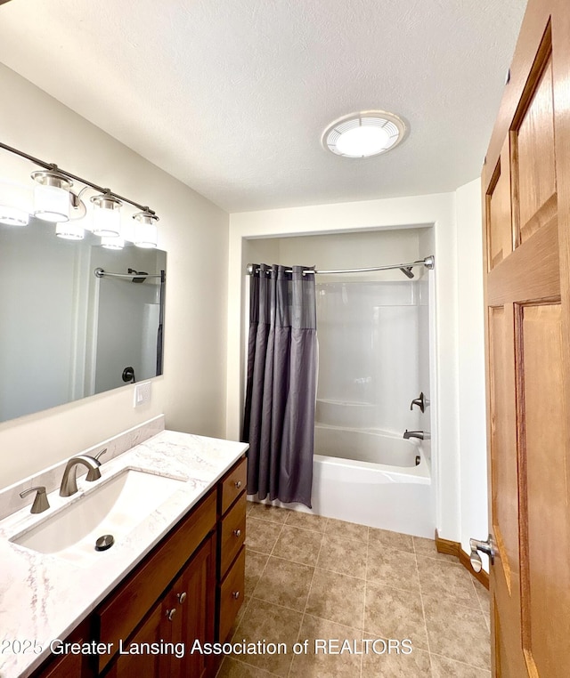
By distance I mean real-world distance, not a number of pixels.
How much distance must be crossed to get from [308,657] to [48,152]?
236 centimetres

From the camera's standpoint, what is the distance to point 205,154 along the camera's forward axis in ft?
4.96

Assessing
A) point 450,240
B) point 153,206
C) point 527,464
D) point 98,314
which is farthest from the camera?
point 450,240

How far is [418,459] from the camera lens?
2.41 m

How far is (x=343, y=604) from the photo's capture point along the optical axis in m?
1.52

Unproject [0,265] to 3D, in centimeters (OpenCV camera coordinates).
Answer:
(-93, -24, 95)

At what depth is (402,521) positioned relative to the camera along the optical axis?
6.70ft

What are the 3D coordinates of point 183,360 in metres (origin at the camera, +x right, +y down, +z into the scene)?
(-0.65, 0.14, 1.85)

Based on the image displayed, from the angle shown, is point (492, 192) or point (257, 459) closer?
point (492, 192)

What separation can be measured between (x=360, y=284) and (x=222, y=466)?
7.31 ft

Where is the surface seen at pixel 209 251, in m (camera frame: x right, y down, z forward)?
(-0.54, -0.63, 2.10)

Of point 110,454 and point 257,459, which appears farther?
point 257,459

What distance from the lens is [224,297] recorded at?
233cm

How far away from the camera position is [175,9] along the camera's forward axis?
2.63 ft

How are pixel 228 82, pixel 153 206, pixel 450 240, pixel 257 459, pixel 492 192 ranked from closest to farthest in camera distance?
pixel 492 192
pixel 228 82
pixel 153 206
pixel 450 240
pixel 257 459

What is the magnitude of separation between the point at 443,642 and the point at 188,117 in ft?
8.58

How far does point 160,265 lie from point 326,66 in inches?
46.2

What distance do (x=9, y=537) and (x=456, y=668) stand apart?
5.86 ft

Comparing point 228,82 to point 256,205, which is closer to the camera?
point 228,82

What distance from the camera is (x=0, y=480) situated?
97 centimetres

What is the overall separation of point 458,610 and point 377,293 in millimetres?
2304

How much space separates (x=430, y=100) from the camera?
1.13 metres

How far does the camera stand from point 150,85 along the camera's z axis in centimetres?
107
